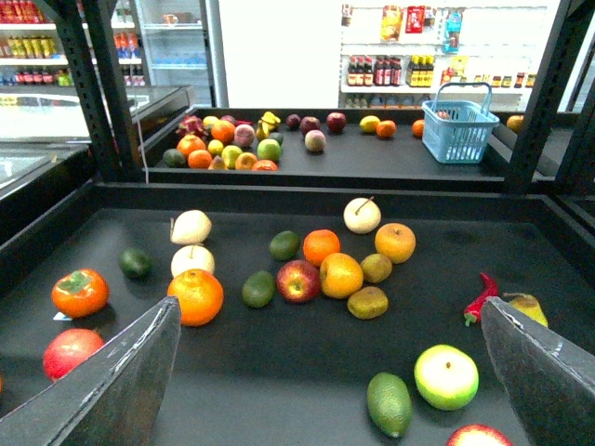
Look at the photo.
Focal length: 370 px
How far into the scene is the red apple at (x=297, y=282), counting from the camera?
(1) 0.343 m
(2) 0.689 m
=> 2
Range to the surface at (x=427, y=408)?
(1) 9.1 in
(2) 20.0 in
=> 2
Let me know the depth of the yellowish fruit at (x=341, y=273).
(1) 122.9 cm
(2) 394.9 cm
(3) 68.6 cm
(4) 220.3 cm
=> 3
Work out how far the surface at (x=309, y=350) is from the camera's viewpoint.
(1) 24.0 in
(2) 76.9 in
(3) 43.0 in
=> 1
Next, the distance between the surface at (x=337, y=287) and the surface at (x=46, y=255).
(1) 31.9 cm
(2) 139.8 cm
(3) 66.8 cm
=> 3
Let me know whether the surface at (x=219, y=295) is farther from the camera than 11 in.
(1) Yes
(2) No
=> 1
